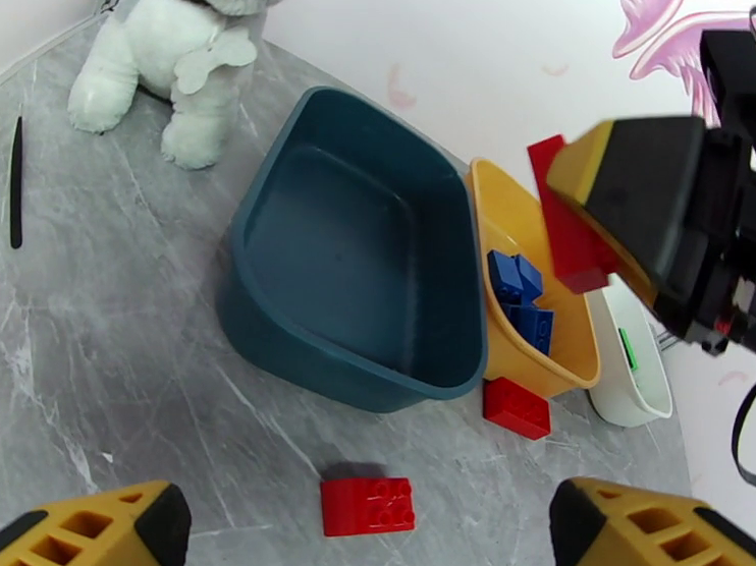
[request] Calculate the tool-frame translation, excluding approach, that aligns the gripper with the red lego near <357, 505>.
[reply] left by 1.0 cm, down by 10.4 cm
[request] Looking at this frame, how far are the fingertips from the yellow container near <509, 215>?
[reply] about 43.4 cm
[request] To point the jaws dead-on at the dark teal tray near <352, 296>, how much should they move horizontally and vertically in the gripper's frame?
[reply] left by 1.5 cm, down by 5.3 cm
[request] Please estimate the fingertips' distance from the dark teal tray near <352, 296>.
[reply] about 21.7 cm
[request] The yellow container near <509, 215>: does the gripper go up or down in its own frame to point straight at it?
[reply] down
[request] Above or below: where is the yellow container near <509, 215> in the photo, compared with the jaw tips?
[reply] above
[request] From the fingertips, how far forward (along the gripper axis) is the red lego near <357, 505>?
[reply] about 7.4 cm
